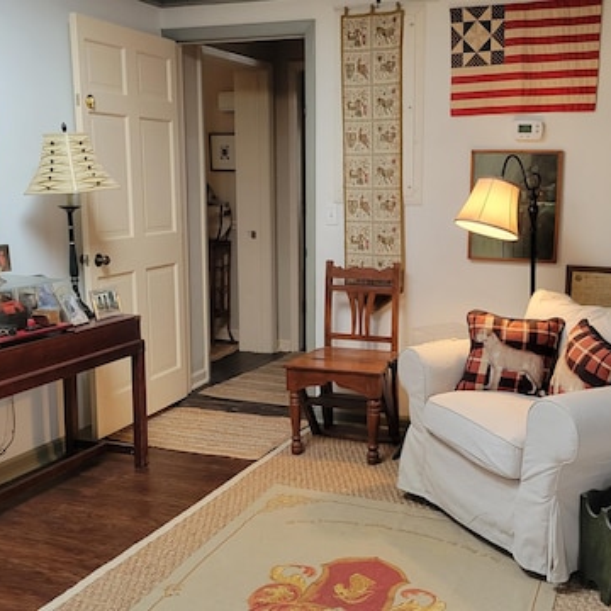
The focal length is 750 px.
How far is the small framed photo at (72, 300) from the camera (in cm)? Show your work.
Edges: (57, 281), (81, 324)
True size ≈ 20.8 cm
Size in the image = sqrt((81 - 57)^2 + (324 - 281)^2) = 49 px
Depth = focal length * true size / size in the image = 750 * 20.8 / 49 = 318.4 cm
